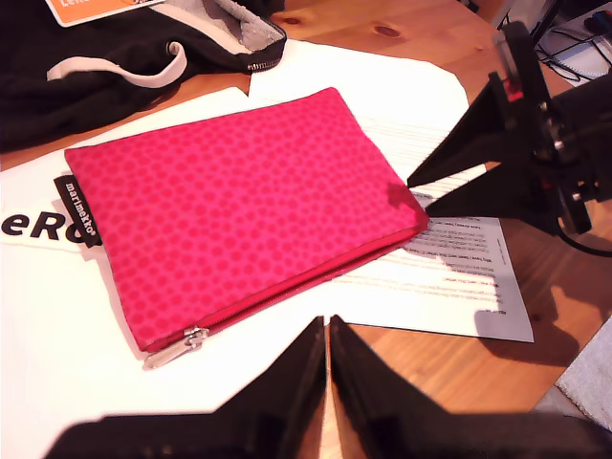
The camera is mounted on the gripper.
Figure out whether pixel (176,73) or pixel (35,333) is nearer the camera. Should be pixel (35,333).
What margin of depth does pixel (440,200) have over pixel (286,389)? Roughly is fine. Close to 22 centimeters.
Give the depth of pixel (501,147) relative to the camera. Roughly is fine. About 25 centimeters from the camera.
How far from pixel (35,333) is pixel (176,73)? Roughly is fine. Looks like 21 centimeters.
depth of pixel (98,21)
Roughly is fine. Maybe 36 centimeters.
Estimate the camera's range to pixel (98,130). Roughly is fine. 31 centimeters, roughly.
